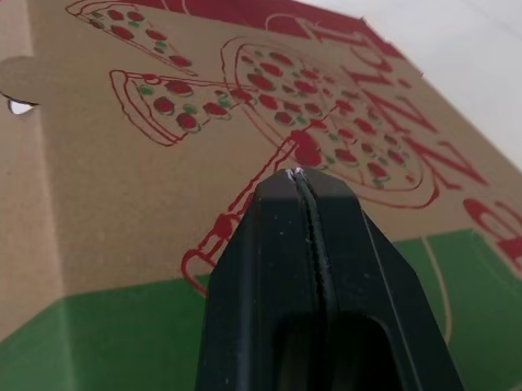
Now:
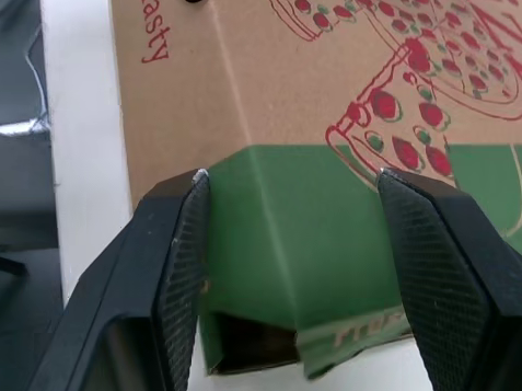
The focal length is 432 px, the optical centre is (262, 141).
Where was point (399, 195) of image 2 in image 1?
on the gripper
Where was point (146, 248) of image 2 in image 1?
on the gripper
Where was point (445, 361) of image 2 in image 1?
on the gripper
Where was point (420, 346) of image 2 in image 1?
on the gripper
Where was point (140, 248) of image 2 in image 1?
on the gripper
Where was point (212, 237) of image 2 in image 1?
out of view
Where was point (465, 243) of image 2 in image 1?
on the gripper
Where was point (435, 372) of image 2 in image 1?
on the gripper
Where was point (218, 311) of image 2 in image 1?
out of view
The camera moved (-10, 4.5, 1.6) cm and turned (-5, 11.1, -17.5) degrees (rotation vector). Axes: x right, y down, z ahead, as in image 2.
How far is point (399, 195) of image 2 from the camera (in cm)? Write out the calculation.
Match in image 1: it moves with the camera, so can't triangulate
Estimated depth: about 9.7 cm
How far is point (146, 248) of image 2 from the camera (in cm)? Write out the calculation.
Match in image 1: it moves with the camera, so can't triangulate
Estimated depth: about 6.9 cm
